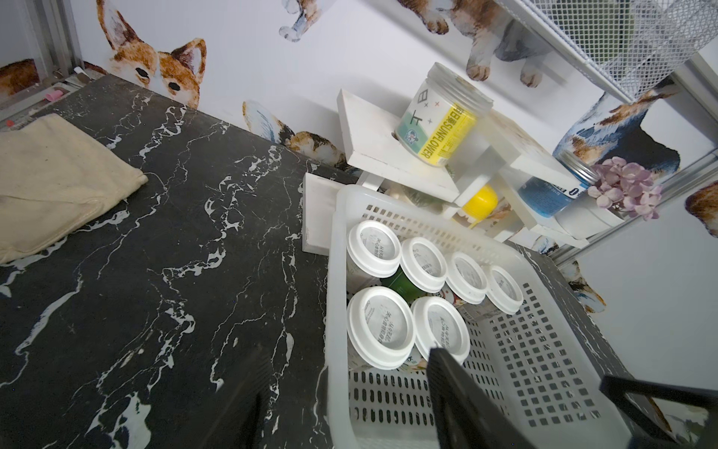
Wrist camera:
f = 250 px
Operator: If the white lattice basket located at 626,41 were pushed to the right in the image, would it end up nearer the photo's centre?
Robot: no
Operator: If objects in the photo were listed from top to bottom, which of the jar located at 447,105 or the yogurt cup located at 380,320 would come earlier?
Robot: the jar
